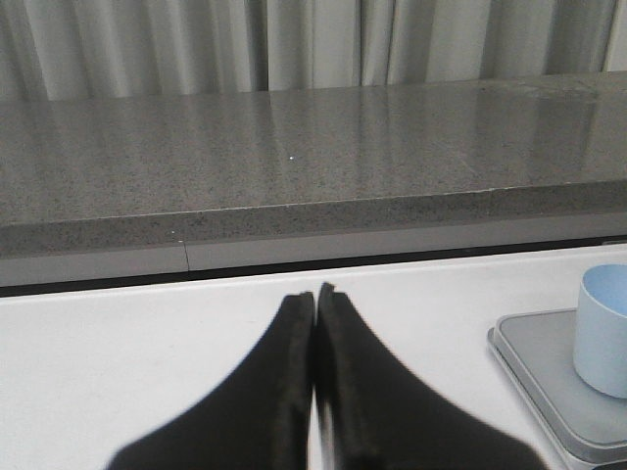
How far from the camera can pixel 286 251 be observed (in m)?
0.586

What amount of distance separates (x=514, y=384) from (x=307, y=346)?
375 millimetres

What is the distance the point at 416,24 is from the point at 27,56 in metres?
0.869

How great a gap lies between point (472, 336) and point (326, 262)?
0.195 m

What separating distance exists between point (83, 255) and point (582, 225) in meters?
0.614

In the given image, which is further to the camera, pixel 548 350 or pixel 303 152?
pixel 303 152

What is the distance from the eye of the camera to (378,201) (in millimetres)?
562

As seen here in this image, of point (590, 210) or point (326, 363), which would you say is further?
point (590, 210)

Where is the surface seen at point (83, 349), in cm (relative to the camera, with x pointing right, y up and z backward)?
(-23.0, -13.6, -48.4)

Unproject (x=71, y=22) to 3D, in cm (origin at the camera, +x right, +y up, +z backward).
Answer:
(-52.8, 41.5, -105.1)

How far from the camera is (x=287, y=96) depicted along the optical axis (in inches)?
41.72

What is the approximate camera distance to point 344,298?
0.116m

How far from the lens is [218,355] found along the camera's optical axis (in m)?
0.471

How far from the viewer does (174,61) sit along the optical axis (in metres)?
1.090

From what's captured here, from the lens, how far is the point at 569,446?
13.53 inches

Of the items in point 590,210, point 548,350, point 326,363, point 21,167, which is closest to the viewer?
point 326,363

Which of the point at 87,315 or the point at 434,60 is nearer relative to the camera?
the point at 87,315

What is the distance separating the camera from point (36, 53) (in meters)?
1.042

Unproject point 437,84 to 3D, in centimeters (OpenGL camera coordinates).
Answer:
(28.5, 29.7, -111.5)

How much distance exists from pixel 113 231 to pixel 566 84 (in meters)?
0.986

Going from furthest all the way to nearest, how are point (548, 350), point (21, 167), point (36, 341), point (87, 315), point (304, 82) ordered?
point (304, 82) > point (21, 167) > point (87, 315) > point (36, 341) > point (548, 350)

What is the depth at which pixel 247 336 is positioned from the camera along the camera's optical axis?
49.5 cm

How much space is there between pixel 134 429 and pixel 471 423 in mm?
405
